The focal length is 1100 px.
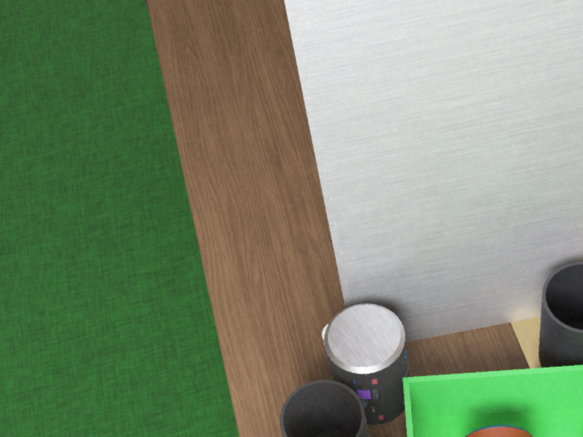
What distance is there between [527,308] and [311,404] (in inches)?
9.64

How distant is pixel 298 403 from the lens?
1.008 metres

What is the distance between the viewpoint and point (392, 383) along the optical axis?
1016 millimetres

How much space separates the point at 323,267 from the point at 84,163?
4.683 feet

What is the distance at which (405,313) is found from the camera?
1.079 meters

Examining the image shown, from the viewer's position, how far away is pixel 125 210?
7.913 ft

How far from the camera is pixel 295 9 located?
2.486ft

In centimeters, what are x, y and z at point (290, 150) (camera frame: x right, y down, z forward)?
(-0.2, -8.0, 130.0)

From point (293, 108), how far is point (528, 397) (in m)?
0.481

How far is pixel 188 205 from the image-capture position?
239.3cm

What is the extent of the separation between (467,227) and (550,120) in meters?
0.139

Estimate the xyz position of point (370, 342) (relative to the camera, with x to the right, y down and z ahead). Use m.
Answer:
(0.071, 0.112, 1.001)

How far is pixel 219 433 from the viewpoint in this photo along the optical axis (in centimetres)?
205.1

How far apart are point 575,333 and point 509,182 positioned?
6.09 inches

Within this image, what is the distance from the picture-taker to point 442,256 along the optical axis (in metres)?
1.011

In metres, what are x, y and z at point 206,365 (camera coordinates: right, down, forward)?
(-0.166, 0.286, 2.144)

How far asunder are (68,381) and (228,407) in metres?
0.334

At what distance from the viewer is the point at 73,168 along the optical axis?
2.510 meters
